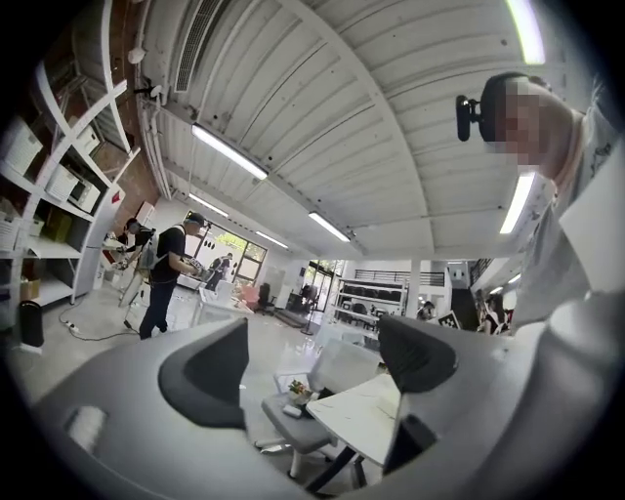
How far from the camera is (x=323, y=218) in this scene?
2664 millimetres

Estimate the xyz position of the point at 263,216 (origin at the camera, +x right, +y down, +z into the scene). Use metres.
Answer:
(-1.522, -0.889, 4.014)

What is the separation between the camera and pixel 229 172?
2513mm

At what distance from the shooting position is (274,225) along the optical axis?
4.342 metres

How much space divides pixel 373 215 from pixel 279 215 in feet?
7.645

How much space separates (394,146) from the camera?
4.513ft

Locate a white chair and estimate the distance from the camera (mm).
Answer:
(341, 363), 874 mm

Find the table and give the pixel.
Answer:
(363, 415)

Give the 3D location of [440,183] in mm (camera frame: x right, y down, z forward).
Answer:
(1705, -877, 1539)

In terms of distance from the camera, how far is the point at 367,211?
8.760ft

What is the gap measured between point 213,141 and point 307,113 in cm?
121.0

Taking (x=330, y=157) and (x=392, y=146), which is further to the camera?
(x=330, y=157)

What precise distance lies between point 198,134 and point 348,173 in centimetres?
209.9

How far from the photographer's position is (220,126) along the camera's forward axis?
5.018 ft

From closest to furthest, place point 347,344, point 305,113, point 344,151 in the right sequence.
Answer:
point 347,344
point 305,113
point 344,151

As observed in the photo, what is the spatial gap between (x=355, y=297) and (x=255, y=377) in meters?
2.762

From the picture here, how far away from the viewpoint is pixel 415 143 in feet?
4.023

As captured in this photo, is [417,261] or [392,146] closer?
[392,146]

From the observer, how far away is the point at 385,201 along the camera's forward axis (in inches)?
89.74
